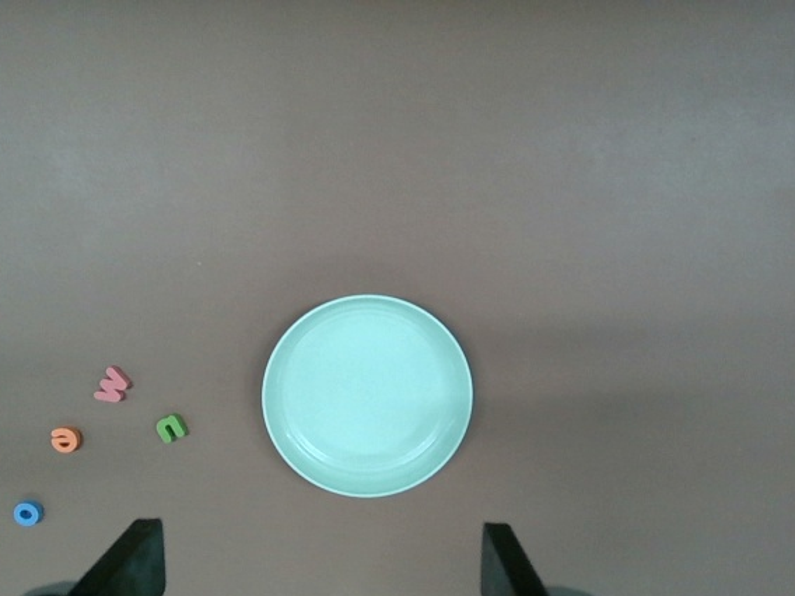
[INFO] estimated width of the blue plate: 7.8 inches.
